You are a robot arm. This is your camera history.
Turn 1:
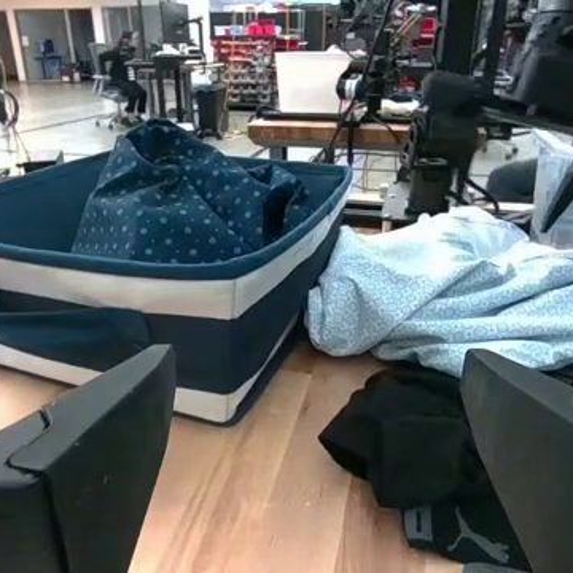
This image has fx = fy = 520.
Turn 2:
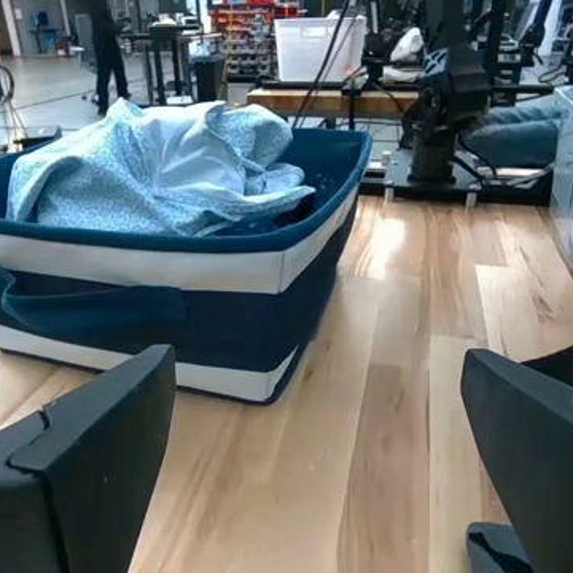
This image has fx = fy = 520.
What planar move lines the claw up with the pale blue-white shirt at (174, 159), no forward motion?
8.4 centimetres left; 1.8 centimetres up

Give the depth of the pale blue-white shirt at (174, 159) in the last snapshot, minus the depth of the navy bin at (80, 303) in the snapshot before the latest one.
6.2 centimetres

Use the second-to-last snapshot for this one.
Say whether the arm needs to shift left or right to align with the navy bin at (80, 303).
Left

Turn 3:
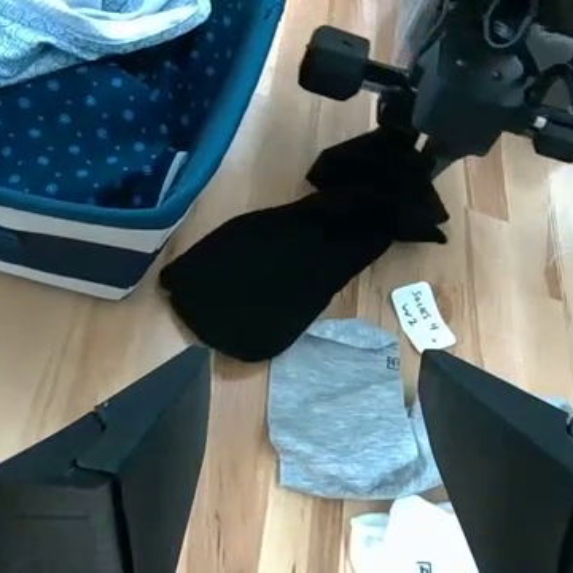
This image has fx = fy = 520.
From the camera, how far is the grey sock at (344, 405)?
29.3 centimetres

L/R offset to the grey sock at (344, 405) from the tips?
2.8 centimetres right

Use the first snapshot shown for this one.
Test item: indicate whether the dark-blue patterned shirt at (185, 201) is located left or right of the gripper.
Left

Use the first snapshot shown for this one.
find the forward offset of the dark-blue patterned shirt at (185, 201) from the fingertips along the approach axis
28.4 centimetres

